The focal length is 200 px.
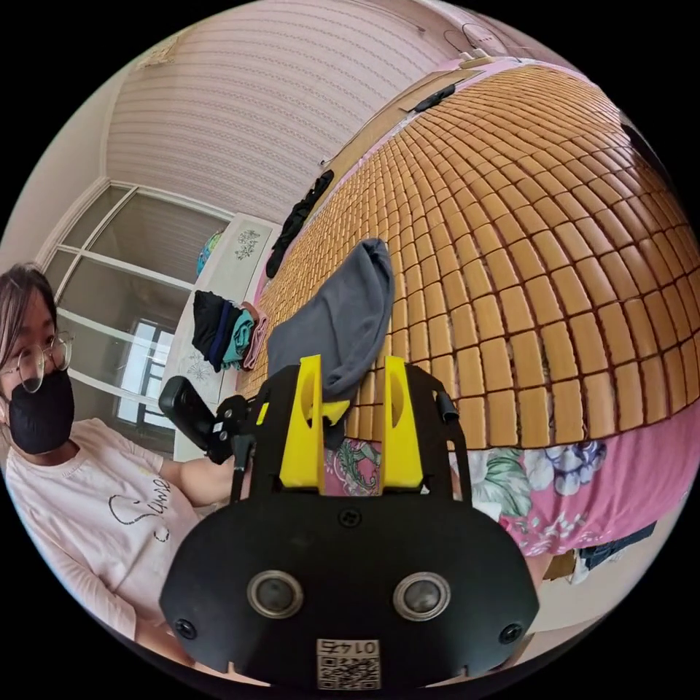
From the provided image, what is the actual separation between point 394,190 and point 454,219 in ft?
0.748

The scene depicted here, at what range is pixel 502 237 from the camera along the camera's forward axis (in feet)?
0.459

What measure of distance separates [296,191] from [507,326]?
2.097 metres

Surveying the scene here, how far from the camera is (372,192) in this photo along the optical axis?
0.393m

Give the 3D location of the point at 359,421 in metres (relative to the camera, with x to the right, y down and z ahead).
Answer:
(0.011, 0.079, 0.242)

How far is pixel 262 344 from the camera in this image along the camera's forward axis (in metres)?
0.843

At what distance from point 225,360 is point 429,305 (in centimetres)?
87.8

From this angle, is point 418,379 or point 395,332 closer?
point 418,379

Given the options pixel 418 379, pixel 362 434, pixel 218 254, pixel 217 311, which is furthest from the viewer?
pixel 218 254

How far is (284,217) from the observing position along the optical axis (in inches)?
68.34

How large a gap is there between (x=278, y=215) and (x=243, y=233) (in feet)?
1.341

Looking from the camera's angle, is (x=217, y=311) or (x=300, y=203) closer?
(x=217, y=311)

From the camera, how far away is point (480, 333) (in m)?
0.148

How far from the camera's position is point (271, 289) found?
3.533 ft

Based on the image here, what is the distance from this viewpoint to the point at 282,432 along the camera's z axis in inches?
2.84

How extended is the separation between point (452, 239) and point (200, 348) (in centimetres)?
108.4

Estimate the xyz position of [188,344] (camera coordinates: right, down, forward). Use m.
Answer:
(-1.165, -0.085, 1.197)

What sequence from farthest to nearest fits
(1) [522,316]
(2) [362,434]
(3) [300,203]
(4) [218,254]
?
(4) [218,254] → (3) [300,203] → (2) [362,434] → (1) [522,316]

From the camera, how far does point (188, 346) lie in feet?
3.918

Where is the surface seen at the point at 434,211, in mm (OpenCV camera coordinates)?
(112, -193, 219)

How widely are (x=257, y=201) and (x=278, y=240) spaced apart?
998mm

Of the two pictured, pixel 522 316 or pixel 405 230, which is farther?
pixel 405 230

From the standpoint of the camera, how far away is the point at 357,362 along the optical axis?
25.6cm
